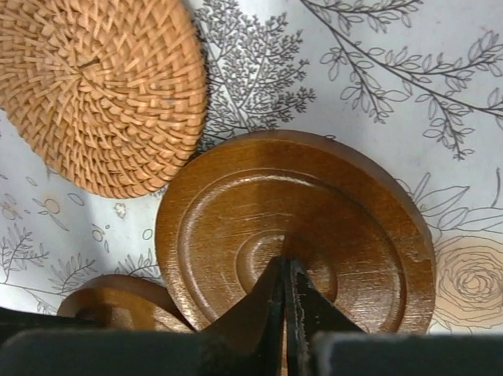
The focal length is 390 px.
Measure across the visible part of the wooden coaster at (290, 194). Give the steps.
Real size ≈ 10.2 cm
Edges: (156, 228), (429, 233)
Size in pixels = √((429 − 156)² + (233 − 228)²) = 273 px
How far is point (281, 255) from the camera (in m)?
0.15
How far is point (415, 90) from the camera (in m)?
0.11
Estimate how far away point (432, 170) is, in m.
0.12
